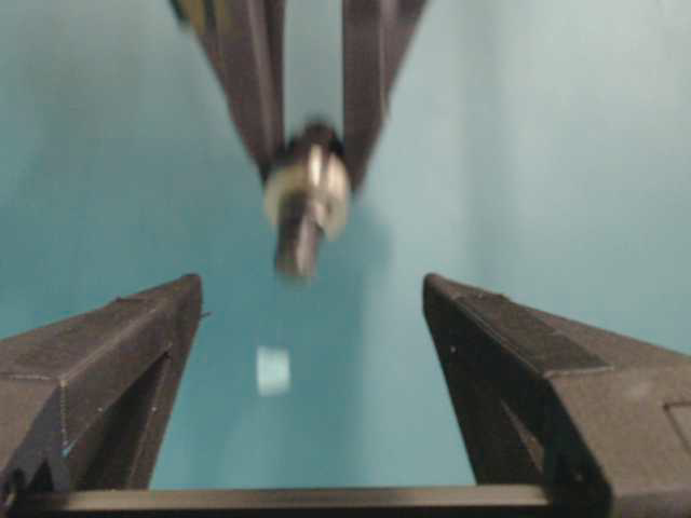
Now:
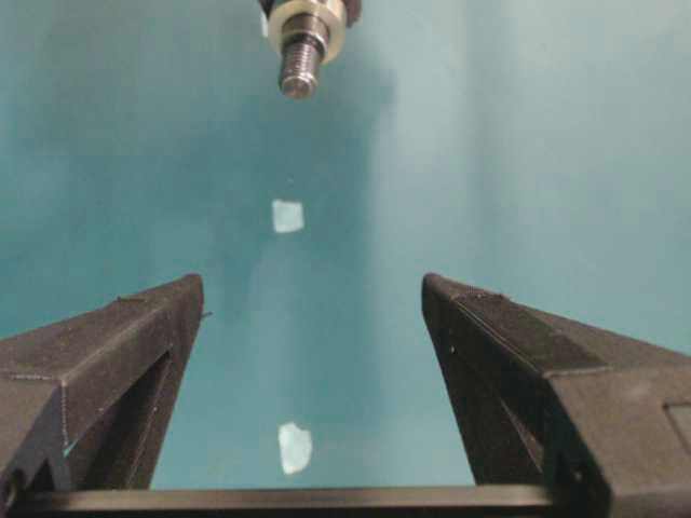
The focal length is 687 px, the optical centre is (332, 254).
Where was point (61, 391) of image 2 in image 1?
on the gripper
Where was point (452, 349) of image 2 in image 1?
on the gripper
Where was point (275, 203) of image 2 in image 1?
[259, 355]
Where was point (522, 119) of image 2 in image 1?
[533, 268]
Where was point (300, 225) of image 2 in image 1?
[286, 381]
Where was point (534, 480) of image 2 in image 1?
on the gripper
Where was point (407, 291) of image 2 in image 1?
[404, 465]
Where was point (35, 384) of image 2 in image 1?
on the gripper
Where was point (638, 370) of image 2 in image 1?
on the gripper
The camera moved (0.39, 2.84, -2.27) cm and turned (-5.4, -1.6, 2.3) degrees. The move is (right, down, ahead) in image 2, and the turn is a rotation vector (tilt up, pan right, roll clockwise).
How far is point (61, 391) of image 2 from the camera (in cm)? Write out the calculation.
Same point in image 1: it moves with the camera, so can't triangulate
Depth ≈ 7.7 cm
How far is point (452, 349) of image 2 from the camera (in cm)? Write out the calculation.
Same point in image 1: it moves with the camera, so can't triangulate
Depth ≈ 12.9 cm
